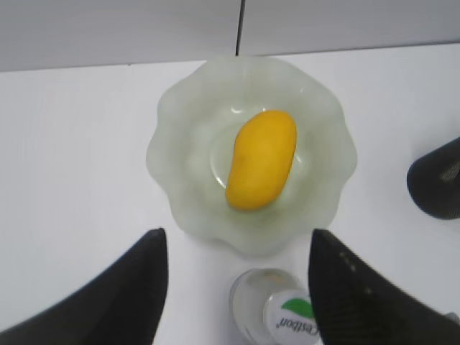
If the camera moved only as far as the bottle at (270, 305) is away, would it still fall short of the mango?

Yes

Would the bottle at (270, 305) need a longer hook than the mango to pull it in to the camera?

No

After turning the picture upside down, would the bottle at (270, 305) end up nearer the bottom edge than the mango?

No

